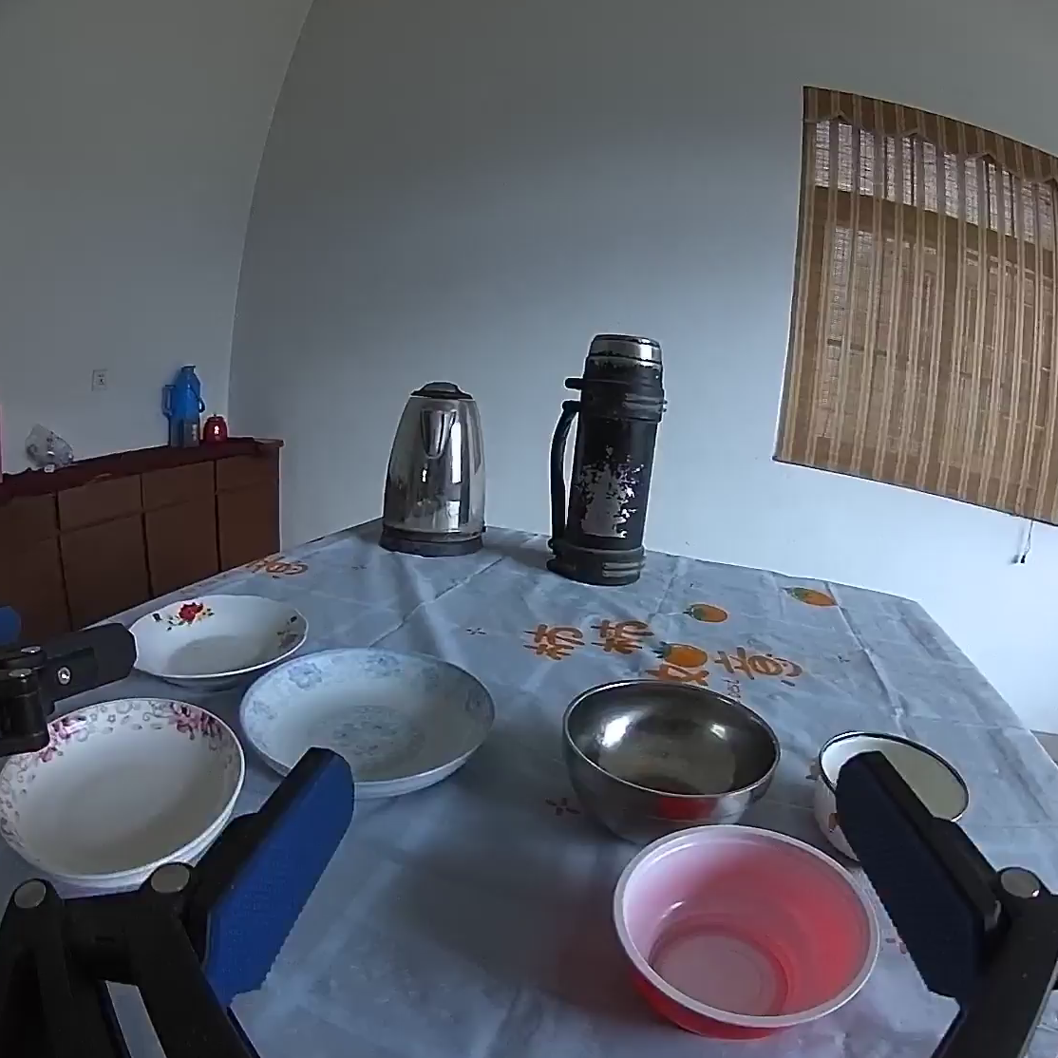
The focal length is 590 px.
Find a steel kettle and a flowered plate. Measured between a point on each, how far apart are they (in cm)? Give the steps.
Steel kettle: pixel (436, 469), depth ≈ 80.7 cm
Flowered plate: pixel (405, 718), depth ≈ 40.4 cm
Difference across the image ≈ 27.8 cm
Depth difference = 80.7 − 40.4 = 40.3 cm
Total distance = √(difference across the image² + depth difference²) = √(27.8² + 40.3²) = 49.0 cm
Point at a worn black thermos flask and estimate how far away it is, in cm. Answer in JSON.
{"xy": [595, 512], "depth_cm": 76.0}
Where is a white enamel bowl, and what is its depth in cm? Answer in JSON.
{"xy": [130, 786], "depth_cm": 26.1}
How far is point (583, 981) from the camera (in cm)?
22.0
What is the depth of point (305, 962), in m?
0.20
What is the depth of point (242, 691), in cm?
40.1
